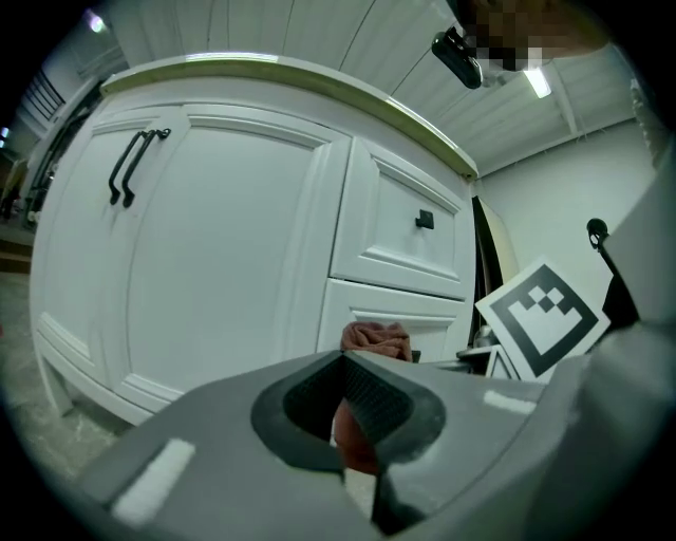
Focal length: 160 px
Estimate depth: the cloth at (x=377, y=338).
about 147 mm
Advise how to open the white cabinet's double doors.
Pull the dark handles outward
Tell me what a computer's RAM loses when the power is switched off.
Its stored data
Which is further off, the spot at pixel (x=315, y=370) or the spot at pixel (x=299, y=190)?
the spot at pixel (x=299, y=190)
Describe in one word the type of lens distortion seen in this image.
Fisheye
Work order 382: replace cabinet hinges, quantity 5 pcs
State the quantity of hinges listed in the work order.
5 pcs
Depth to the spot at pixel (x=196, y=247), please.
about 139 mm
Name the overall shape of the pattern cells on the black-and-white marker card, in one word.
Squares
